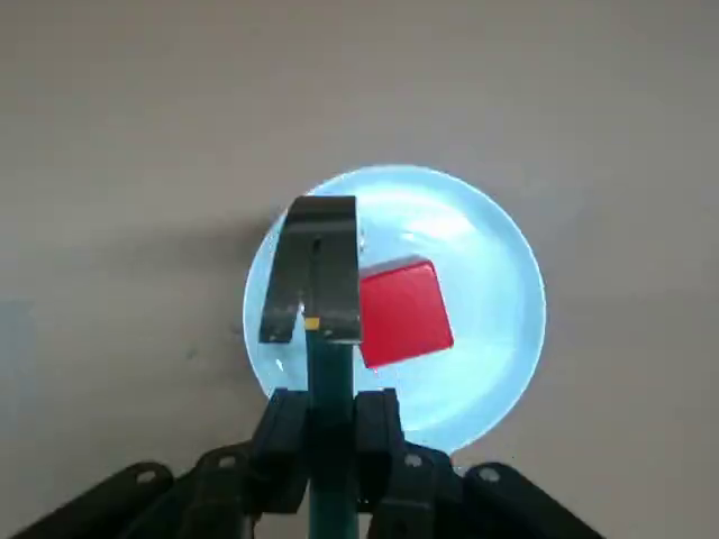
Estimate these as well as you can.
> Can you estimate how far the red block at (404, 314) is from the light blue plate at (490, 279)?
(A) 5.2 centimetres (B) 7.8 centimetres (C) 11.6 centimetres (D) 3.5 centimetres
B
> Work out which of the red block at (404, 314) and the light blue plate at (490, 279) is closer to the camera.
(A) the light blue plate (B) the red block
B
